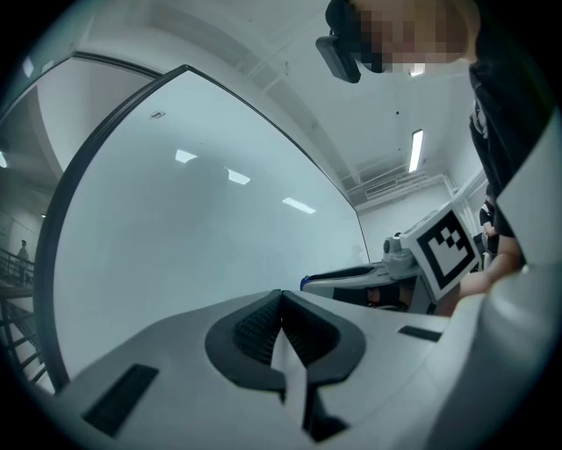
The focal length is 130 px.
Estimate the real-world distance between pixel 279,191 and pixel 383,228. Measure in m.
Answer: 4.373
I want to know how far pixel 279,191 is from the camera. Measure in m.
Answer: 0.243
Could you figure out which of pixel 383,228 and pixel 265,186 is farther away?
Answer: pixel 383,228
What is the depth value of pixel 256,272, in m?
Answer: 0.153
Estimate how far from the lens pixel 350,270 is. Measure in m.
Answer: 0.162
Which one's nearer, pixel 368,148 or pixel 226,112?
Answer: pixel 226,112
